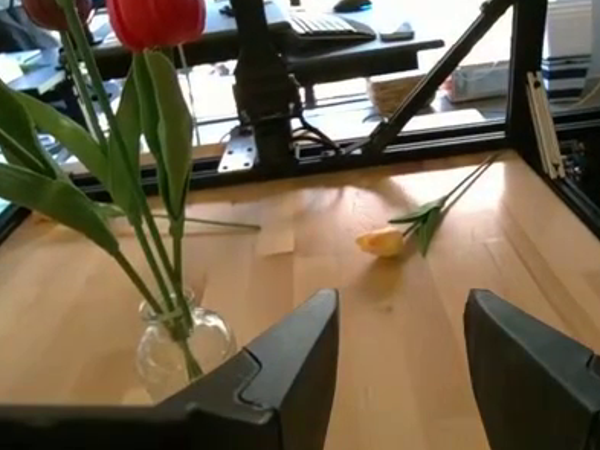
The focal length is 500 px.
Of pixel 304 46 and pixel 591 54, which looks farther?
pixel 591 54

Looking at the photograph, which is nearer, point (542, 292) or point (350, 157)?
point (542, 292)

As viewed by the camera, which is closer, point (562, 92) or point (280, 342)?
point (280, 342)

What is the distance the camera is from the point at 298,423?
6.8 centimetres

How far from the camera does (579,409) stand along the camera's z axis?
57 millimetres

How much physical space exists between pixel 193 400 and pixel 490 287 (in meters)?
0.457

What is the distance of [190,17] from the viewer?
0.198 meters

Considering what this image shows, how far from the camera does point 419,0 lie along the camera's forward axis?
3.175 metres

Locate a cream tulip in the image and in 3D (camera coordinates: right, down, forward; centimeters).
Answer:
(385,241), at (9.3, 1.8, 52.6)

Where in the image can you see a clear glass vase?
(176, 347)

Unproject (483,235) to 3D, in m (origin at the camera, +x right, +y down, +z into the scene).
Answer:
(0.210, 0.012, 0.544)

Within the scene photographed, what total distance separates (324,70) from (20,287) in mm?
733

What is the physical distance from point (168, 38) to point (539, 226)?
18.95 inches

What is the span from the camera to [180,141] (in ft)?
0.777

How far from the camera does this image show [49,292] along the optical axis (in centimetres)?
57.9

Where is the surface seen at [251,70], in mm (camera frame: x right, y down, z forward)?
(-62, -204, 665)

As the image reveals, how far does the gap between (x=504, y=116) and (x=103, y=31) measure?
851 mm

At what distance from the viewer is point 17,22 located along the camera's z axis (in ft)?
9.059

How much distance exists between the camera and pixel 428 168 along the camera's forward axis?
27.62 inches
